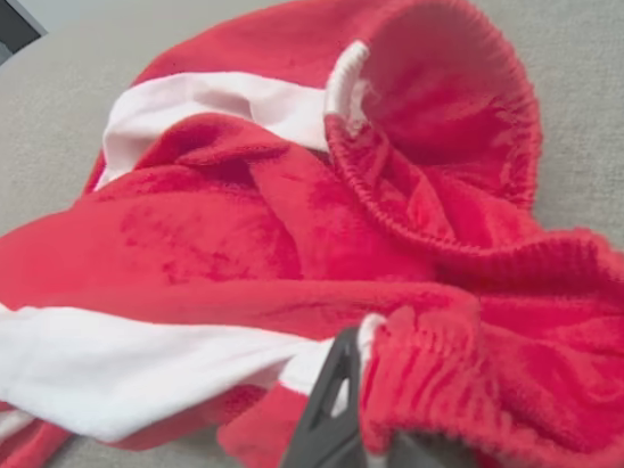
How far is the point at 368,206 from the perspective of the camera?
0.488 feet

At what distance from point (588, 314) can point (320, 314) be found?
59mm

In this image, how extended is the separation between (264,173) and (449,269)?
0.07 m

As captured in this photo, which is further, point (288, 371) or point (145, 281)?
point (145, 281)

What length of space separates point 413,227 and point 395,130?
0.04m

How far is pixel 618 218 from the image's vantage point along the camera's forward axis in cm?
15.7

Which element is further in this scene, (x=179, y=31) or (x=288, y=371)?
(x=179, y=31)

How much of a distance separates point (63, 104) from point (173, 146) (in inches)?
10.73

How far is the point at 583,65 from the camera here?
200 millimetres

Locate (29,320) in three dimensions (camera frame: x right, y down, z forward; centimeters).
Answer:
(-8.4, 2.6, 17.3)

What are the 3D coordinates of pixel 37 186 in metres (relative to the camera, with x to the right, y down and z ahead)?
(-0.165, -0.028, 0.361)

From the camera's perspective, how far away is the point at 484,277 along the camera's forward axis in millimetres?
132

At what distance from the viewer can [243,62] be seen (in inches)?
7.53

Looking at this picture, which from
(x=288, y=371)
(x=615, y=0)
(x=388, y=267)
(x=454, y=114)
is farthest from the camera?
(x=615, y=0)

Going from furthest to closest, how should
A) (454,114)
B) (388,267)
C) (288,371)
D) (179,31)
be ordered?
1. (179,31)
2. (454,114)
3. (388,267)
4. (288,371)

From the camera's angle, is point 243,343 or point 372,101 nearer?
point 243,343

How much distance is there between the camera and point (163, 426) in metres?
0.15

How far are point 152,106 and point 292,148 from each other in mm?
62

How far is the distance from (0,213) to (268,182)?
264 mm

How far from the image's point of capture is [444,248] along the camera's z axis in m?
0.14

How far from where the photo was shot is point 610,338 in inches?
4.29

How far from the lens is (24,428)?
222mm

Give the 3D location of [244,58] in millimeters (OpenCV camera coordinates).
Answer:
(-21, -56, 191)
